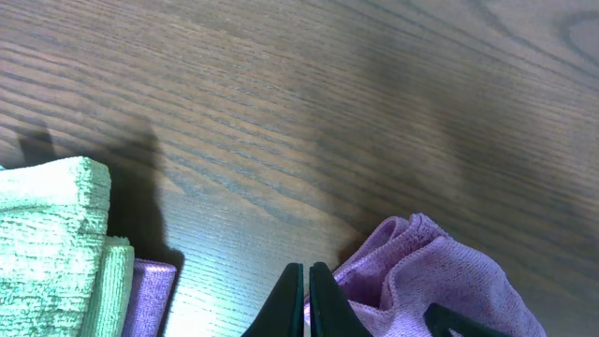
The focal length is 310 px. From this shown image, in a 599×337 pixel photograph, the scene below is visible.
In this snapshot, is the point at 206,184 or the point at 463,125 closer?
the point at 206,184

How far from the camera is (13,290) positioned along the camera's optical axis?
15.4cm

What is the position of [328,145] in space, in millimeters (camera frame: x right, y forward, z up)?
(22, 255, 20)

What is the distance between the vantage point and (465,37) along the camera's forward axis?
0.279 meters

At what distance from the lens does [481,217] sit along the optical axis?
10.21 inches

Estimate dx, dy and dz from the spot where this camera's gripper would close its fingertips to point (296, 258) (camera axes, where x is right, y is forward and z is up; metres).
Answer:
(-0.004, 0.146, -0.038)

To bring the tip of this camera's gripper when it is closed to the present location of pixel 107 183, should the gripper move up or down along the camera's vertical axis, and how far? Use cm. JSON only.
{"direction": "up", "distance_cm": 2.4}

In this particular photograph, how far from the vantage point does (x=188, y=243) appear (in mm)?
235

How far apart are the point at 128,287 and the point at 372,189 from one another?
0.191 meters

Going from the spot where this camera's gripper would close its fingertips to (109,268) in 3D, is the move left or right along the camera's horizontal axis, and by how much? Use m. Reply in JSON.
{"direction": "left", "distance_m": 0.118}

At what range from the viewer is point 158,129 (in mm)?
244

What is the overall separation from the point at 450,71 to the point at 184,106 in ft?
0.770

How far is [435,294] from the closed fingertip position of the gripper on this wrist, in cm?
14.2

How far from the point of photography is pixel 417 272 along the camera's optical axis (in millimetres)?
195

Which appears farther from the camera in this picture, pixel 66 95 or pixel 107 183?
pixel 66 95

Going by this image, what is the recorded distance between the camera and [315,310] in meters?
0.066

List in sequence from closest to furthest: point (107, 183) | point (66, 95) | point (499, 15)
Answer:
point (107, 183) → point (66, 95) → point (499, 15)

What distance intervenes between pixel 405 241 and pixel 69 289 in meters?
0.200

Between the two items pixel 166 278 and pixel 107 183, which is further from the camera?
pixel 166 278

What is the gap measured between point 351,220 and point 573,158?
214mm

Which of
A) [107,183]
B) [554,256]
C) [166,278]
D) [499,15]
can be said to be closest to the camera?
[107,183]

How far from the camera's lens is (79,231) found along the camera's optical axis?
171 millimetres

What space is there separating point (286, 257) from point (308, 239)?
0.022m

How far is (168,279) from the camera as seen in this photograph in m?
0.215

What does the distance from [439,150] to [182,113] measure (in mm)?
220

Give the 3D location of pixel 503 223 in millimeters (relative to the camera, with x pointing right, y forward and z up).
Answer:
(174, 260, -47)

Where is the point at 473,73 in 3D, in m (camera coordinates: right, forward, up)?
(0.156, 0.275, 0.087)
